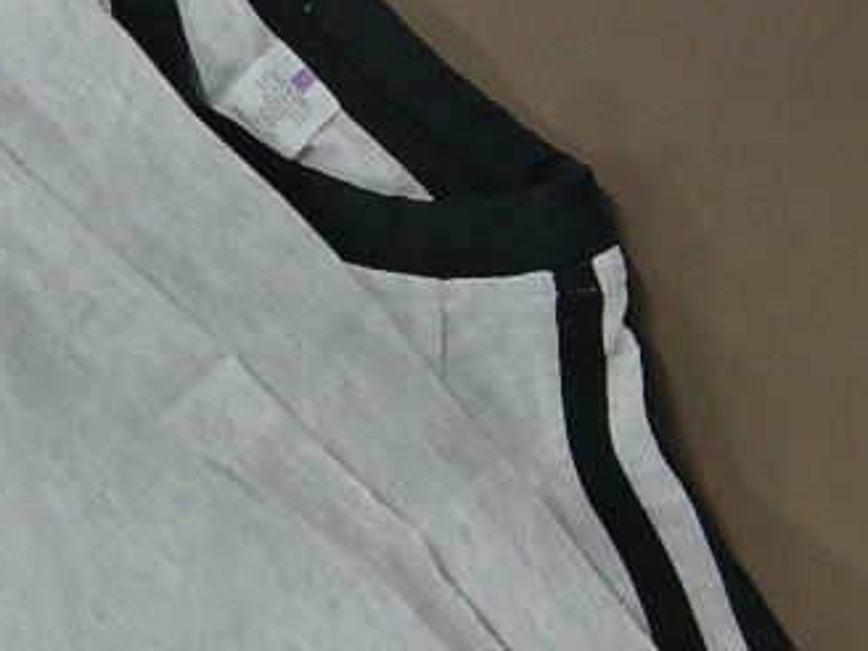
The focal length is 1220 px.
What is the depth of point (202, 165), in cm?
33.8
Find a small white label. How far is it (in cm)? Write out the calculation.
Location: (276, 99)
Edge pixels: (246, 70), (312, 136)
Span in pixels = sqrt((312 - 246)**2 + (136 - 70)**2) = 93 px
True span ~ 2.6 cm
Depth = focal length * true span / span in pixels = 1220 * 2.6 / 93 = 34.1 cm
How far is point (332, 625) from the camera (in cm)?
32.9
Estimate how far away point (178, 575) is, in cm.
34.6
